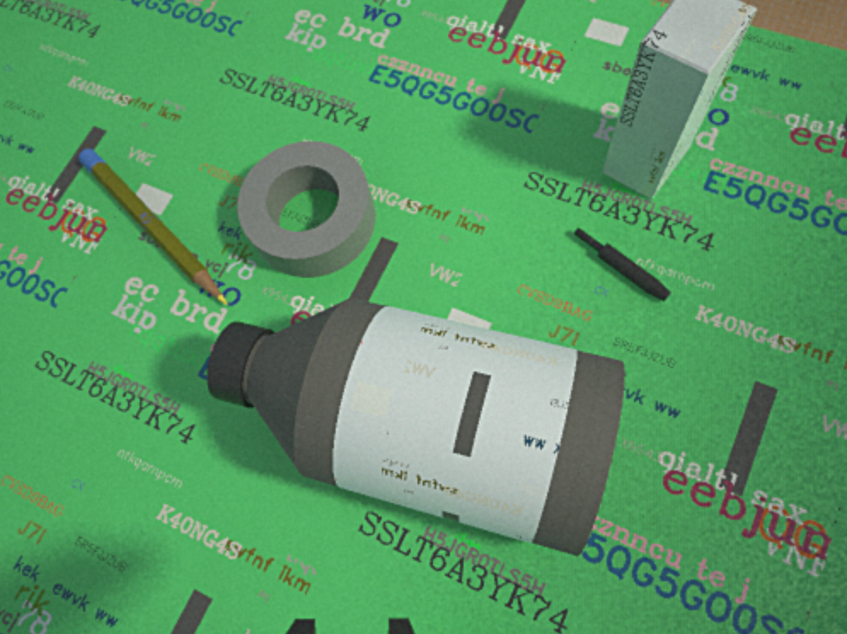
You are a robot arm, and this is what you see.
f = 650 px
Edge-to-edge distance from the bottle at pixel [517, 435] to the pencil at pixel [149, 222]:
35 mm
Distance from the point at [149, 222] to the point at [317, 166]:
82 mm
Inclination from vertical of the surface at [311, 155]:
90°
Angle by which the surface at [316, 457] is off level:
56°
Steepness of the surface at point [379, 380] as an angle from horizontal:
2°
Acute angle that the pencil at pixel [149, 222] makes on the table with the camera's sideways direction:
46°
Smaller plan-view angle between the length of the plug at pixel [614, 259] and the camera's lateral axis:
43°
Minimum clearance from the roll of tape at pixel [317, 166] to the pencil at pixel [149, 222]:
23 mm
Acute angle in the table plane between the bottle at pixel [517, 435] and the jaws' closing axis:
17°
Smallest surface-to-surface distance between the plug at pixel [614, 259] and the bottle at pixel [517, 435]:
49 mm
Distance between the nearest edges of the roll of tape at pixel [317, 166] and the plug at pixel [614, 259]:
87 mm
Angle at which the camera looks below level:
68°
